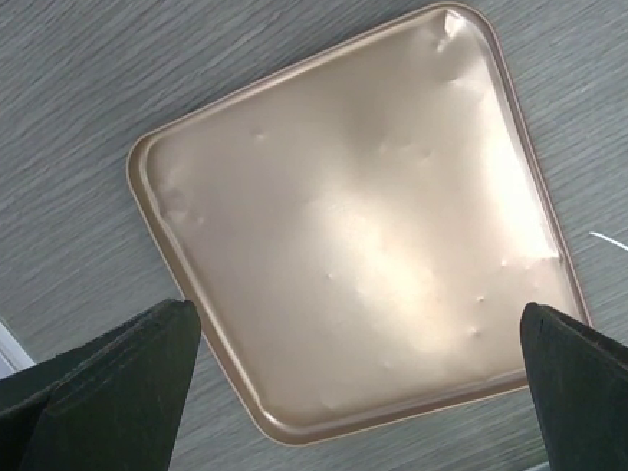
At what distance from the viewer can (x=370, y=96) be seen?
255mm

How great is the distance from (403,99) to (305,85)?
45 mm

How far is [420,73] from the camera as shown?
24.7 cm

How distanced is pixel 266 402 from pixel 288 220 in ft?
0.36

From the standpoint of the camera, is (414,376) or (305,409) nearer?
(414,376)

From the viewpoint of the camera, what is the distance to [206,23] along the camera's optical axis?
0.863 feet

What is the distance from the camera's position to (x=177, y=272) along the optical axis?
0.995ft

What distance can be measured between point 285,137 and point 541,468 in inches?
8.89

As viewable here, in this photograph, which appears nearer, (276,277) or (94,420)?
(94,420)

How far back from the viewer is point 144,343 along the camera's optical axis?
11.7 cm

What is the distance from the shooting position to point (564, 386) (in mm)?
113

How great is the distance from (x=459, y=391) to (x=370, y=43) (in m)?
0.18

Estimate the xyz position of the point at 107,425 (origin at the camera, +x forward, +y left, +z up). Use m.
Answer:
(0.101, 0.036, -0.033)

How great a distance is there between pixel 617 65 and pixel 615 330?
0.13 meters

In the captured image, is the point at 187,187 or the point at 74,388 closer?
the point at 74,388

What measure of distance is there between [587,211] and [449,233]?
0.06 meters

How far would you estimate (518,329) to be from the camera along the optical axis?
275 mm

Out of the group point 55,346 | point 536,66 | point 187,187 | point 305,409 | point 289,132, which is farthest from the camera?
point 55,346

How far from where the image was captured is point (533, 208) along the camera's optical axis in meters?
0.25

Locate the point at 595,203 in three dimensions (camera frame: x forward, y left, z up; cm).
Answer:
(24.7, -12.9, 1.5)

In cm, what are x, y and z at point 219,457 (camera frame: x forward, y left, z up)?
(34.4, 5.7, -13.4)

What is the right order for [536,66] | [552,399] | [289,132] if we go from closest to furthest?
[552,399]
[536,66]
[289,132]

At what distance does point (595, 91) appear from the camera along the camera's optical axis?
0.23 metres
